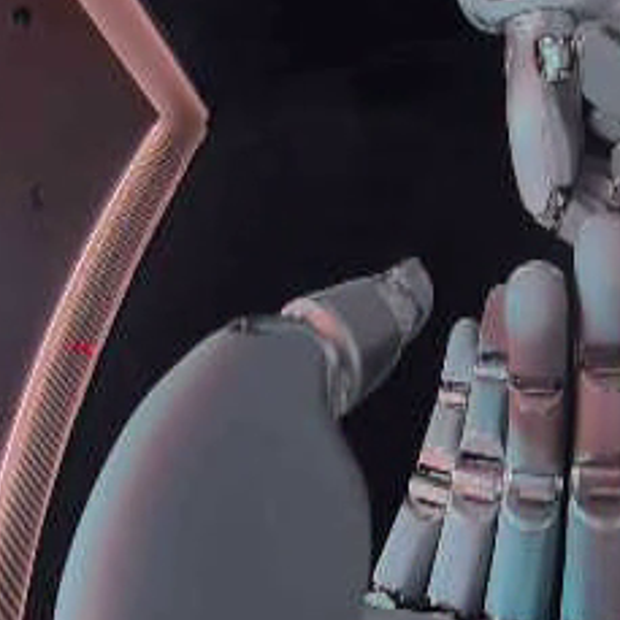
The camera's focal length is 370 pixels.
(1) Camera distance of the spot at pixel <44, 472>? Say it as you would aloud.
Solution: One thousand fifty-three millimetres
(2) Camera distance of the spot at pixel <139, 188>? Say it as you would aloud.
Solution: One thousand five hundred fifty-seven millimetres
(3) Camera distance of the spot at pixel <69, 385>? Say it as you would aloud.
Solution: One thousand one hundred eighty-six millimetres
(4) Camera distance of the spot at pixel <36, 364>? Say it as you would aloud.
Solution: One thousand one hundred seventeen millimetres
(5) Camera distance of the spot at pixel <58, 388>? Say it as you would aloud.
Solution: One thousand one hundred fifty-one millimetres
(6) Camera distance of the spot at pixel <85, 250>? Say it as you would aloud.
Solution: One thousand three hundred forty-five millimetres
